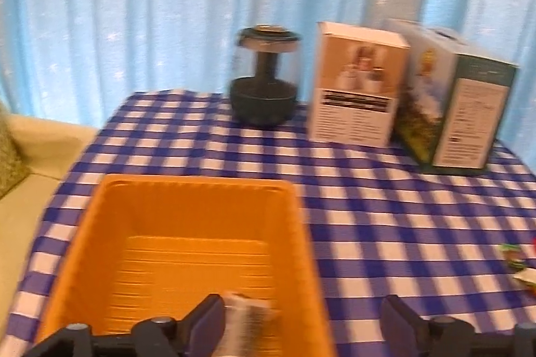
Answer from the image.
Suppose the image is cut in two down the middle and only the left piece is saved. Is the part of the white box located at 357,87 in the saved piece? No
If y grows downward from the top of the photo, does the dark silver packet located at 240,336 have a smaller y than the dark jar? No
